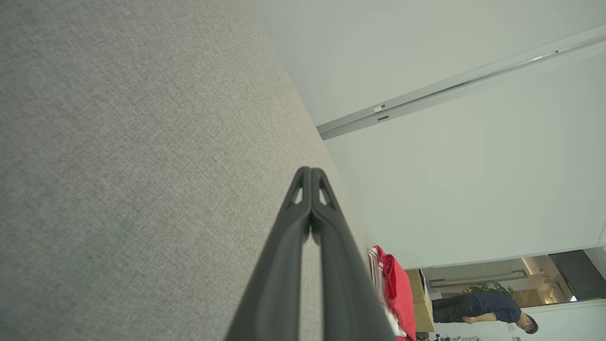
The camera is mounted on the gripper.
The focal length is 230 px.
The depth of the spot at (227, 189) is 195 mm.
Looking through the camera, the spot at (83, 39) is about 126 mm away.
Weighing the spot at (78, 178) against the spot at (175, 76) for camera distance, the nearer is the spot at (78, 178).
